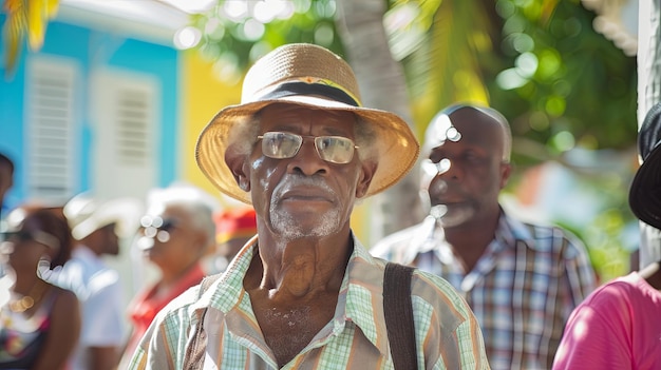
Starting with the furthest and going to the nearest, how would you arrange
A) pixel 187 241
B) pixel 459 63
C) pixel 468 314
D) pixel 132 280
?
pixel 132 280 → pixel 459 63 → pixel 187 241 → pixel 468 314

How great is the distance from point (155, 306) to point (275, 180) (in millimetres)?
2782

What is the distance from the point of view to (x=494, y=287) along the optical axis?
406 centimetres

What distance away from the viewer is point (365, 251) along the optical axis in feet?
8.75

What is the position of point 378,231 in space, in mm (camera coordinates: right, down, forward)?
(346, 335, 6633)

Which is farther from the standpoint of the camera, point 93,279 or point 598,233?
point 598,233

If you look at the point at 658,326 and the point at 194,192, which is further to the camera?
the point at 194,192

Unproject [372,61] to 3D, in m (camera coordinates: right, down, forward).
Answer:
(0.29, -0.87, 6.49)

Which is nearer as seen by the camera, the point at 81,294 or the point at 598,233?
the point at 81,294

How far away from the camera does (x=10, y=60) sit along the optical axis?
17.8ft

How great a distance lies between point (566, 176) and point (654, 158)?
1335 cm

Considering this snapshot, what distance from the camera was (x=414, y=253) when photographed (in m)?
4.26

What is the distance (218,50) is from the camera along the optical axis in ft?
37.3

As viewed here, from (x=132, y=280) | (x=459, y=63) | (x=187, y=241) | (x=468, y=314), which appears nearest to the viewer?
(x=468, y=314)

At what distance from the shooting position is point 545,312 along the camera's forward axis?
399cm

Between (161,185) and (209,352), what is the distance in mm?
12236

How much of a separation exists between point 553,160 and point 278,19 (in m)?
3.59

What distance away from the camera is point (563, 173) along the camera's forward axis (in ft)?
52.1

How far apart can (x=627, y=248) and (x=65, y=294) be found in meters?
9.49

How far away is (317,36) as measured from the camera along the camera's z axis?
10.4m

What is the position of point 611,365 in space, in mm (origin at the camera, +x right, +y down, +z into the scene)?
(798, 512, 2609)

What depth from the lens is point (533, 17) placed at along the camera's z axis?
30.1ft

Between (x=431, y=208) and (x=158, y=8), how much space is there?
1013cm
